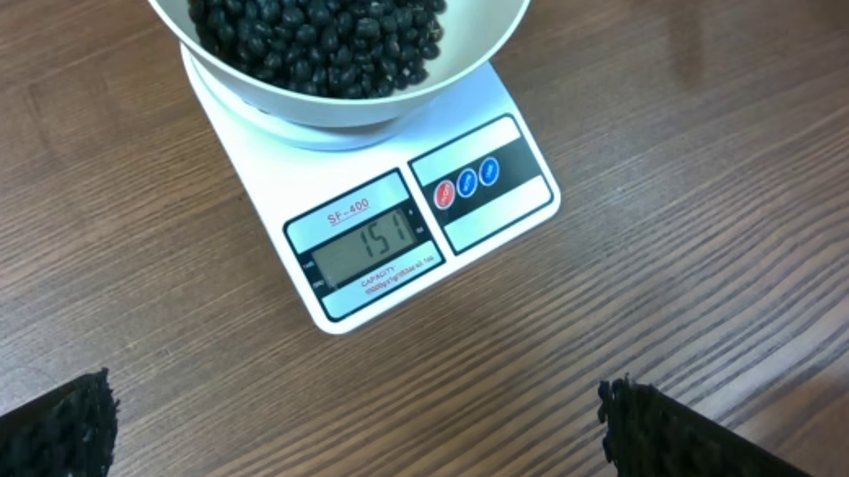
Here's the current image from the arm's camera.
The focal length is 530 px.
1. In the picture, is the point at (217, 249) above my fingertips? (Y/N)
Y
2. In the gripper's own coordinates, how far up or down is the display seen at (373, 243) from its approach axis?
2.2 in down
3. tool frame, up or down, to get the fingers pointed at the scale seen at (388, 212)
down
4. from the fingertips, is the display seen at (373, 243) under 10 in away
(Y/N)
Y
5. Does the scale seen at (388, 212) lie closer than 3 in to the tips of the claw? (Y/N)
N
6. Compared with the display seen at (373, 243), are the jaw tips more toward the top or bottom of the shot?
bottom
